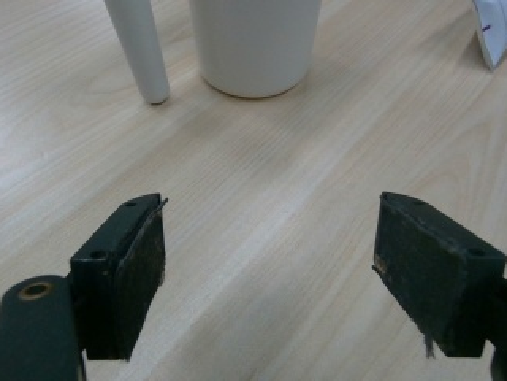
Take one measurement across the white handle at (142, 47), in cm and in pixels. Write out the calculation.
Real size ≈ 1.8 cm
Edges: (125, 54), (158, 42)
Size in the image = √((158 - 125)² + (54 - 42)²) = 35 px
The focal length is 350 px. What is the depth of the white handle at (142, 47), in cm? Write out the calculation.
Distance = focal length · real size / size in the image = 350 · 1.8 / 35 = 18.0 cm
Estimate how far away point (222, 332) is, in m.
0.131
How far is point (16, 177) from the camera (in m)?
0.177
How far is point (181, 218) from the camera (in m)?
0.161
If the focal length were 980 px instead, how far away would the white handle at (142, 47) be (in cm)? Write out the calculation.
Distance = focal length · real size / size in the image = 980 · 1.8 / 35 = 50.4 cm
